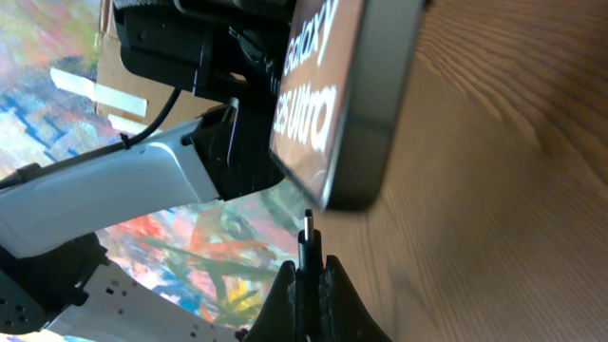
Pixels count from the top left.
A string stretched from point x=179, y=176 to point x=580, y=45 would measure 0.347 m.
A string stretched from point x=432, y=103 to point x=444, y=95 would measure 0.023 m.
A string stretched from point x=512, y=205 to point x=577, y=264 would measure 0.068 m.
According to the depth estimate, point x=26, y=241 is 0.243 m from the camera.
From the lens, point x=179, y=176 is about 0.224 m away.
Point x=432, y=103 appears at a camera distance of 0.439 m.
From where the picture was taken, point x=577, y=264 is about 0.210 m away.
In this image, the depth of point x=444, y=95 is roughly 0.418 m.
